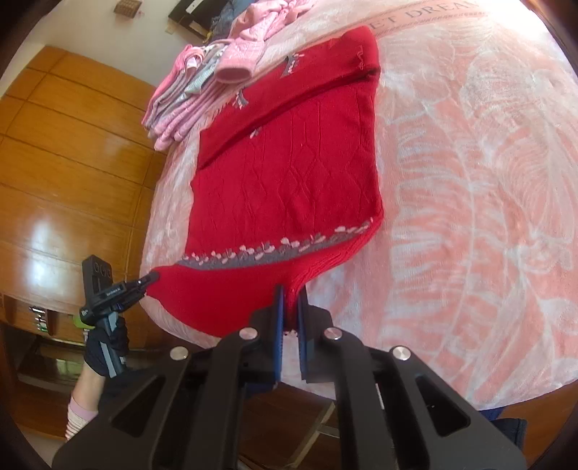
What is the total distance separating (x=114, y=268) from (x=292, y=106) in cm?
178.2

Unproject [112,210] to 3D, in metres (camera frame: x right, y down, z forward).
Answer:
(-1.449, -0.220, 1.369)

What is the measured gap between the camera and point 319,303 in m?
0.219

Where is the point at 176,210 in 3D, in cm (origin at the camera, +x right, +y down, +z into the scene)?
(-30.9, -7.3, 54.0)

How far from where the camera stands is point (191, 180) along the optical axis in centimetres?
52.5

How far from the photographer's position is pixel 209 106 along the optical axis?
2.055 ft

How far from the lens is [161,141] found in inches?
26.34

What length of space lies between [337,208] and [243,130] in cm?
26.8

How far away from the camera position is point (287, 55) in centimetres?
38.0

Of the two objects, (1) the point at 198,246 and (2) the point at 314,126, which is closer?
(2) the point at 314,126

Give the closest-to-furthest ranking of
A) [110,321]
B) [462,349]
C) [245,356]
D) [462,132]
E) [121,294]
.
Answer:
[245,356] → [462,349] → [462,132] → [110,321] → [121,294]

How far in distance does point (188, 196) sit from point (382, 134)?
46.6 centimetres

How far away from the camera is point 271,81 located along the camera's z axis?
0.401m

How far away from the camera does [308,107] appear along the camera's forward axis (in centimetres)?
29.9

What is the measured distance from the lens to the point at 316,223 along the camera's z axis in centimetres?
24.7

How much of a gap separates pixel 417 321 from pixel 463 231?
8.6 cm

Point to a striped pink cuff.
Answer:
(78, 416)

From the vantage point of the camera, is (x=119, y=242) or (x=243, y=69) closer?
(x=243, y=69)
